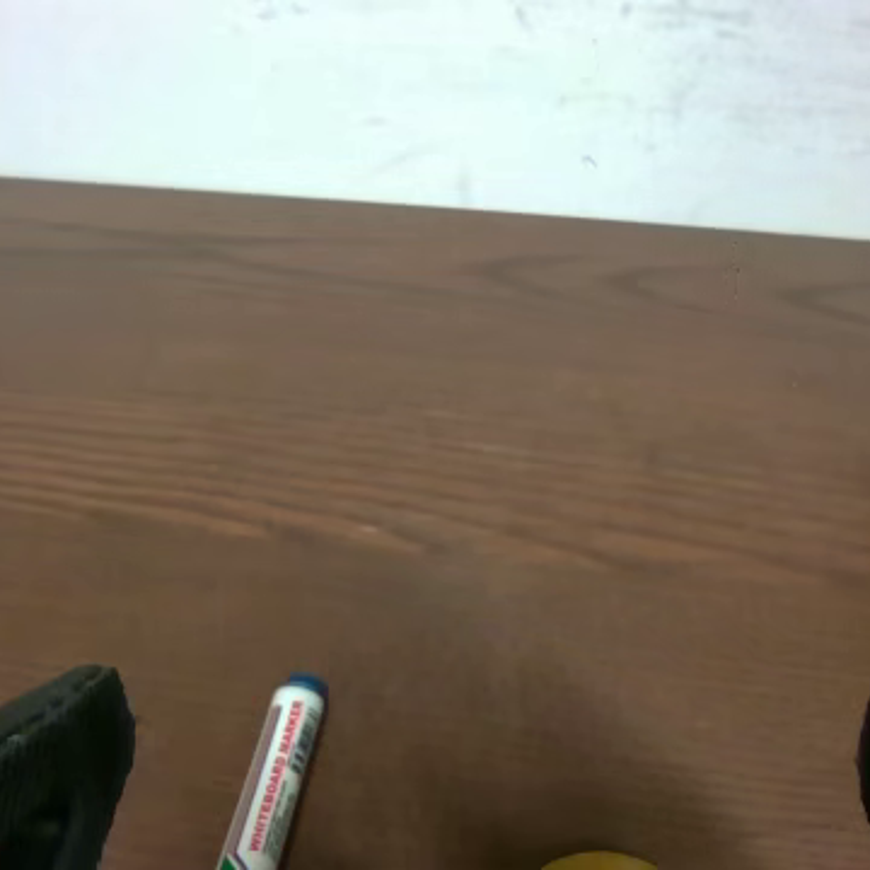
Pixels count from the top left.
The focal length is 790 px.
Centering the tool tip on the whiteboard marker calls for a sideways translation of 0.06 m left.
The remaining forward travel before the fingers are even with the whiteboard marker is 0.10 m.
In the wrist camera image, the vertical offset of the whiteboard marker from the gripper's pointing line is 0.11 m down.
